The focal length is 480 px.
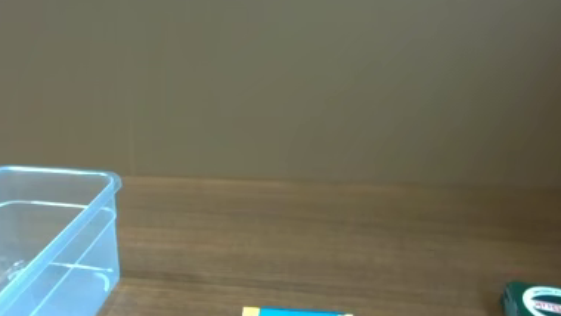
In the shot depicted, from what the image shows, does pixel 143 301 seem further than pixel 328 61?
No

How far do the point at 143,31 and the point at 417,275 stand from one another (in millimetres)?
396

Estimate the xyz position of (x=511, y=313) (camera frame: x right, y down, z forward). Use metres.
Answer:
(0.177, 0.121, 0.381)

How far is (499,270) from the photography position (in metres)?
0.46

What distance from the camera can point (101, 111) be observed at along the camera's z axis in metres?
0.59

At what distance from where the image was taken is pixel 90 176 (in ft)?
1.30

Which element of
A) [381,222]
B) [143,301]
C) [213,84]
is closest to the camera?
[143,301]

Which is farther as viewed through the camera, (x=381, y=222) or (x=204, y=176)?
(x=204, y=176)

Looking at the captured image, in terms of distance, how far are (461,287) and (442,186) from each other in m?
0.21

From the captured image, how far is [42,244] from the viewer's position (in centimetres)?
42.0

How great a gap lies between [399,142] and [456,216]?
110 millimetres

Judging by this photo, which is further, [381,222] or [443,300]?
[381,222]

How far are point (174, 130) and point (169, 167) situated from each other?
0.175ft

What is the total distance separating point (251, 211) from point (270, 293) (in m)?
0.15

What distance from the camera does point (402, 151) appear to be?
60.7 centimetres

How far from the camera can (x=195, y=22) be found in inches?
21.67

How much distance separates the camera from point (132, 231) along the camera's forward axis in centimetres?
50.3

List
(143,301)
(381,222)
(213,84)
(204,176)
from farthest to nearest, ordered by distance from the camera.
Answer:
(204,176)
(213,84)
(381,222)
(143,301)

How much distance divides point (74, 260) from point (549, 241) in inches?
17.99

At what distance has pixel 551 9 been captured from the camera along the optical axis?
539 mm

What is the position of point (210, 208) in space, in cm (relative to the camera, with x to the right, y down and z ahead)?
(-8.3, 6.0, 55.2)

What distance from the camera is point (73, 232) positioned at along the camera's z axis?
0.31 meters

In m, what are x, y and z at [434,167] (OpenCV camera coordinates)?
(0.187, 0.013, 0.614)
